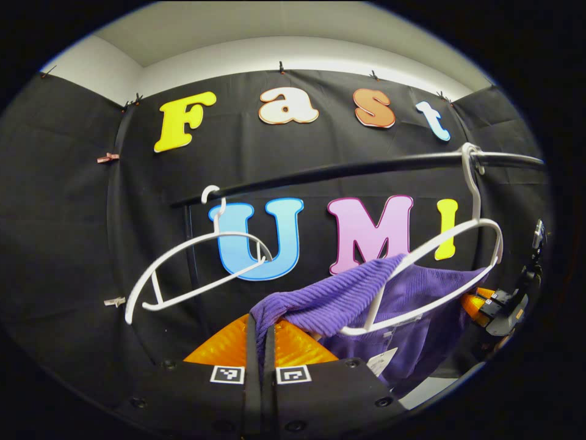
[INFO] the purple ribbed garment located at [357, 300] depth value (cm): 12.8
[INFO] lens-to-pixel [184, 140] distance (cm): 63.8
[INFO] the black rail located at [357, 168] z-depth (cm): 20.1
[INFO] pixel [238, 197] z-depth (cm): 66.2
[INFO] sensor-to-pixel [166, 96] distance (cm): 63.3
[INFO] pixel [207, 94] depth from viewpoint (cm): 64.1
